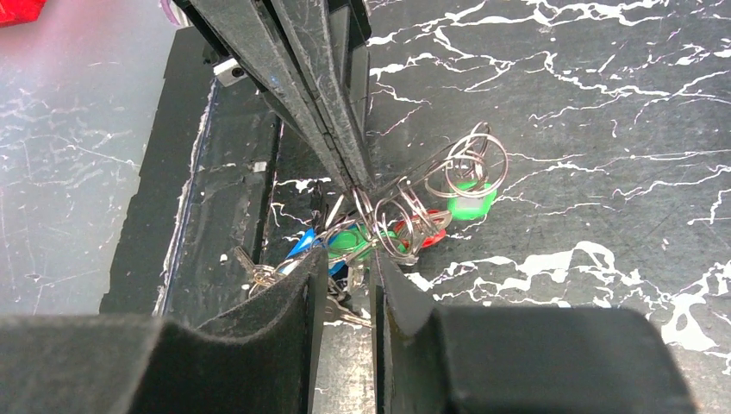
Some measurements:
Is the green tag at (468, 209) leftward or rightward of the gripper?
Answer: Right
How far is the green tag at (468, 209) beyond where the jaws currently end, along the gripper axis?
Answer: ~68 millimetres
